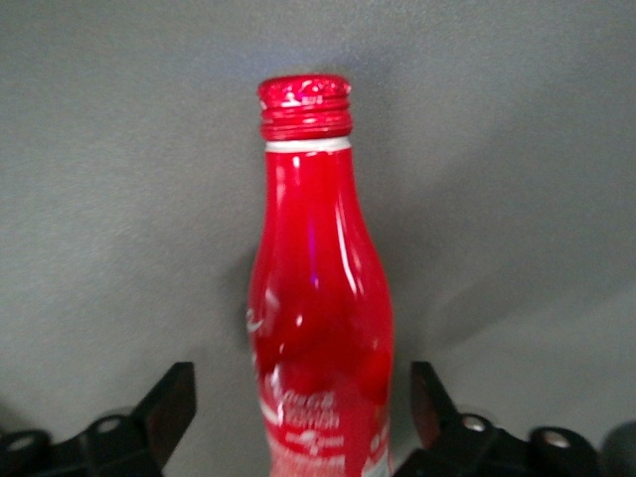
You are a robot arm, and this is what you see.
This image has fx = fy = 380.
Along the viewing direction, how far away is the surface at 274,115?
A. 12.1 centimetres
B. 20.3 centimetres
A. 12.1 centimetres
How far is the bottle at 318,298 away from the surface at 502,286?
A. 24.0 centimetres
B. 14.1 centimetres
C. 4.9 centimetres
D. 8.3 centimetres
D. 8.3 centimetres
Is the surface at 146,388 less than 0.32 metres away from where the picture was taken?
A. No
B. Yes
B. Yes
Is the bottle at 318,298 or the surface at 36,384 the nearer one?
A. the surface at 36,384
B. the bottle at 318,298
B. the bottle at 318,298
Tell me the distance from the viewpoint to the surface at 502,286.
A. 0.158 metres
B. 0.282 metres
A. 0.158 metres
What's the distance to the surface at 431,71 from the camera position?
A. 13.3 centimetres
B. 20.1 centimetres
A. 13.3 centimetres
